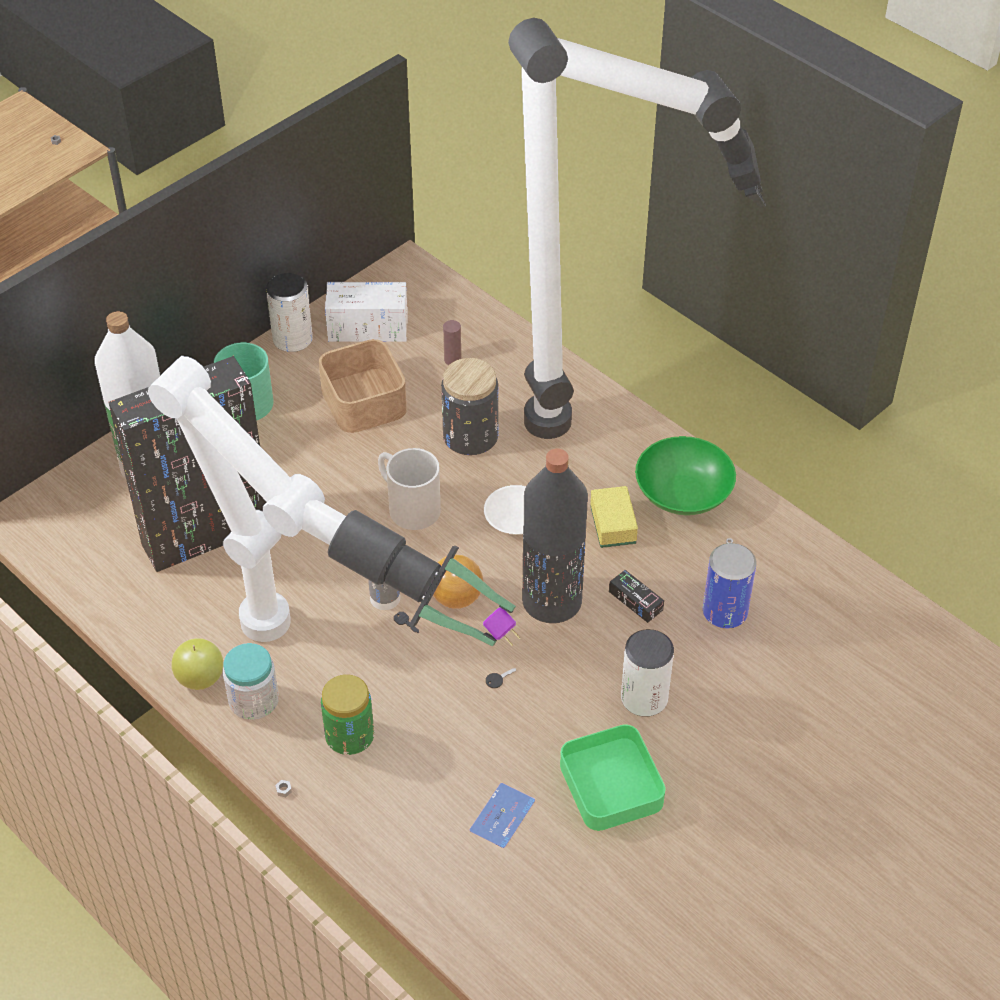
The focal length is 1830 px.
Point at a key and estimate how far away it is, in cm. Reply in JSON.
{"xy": [497, 679], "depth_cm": 258.2}
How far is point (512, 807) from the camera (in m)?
2.449
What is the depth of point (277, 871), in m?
2.201
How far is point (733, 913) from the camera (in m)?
2.348
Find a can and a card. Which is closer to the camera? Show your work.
Can: pixel (289, 312), depth ≈ 294.1 cm
Card: pixel (502, 815), depth ≈ 244.1 cm
Comparison: 244.1 < 294.1
Answer: card
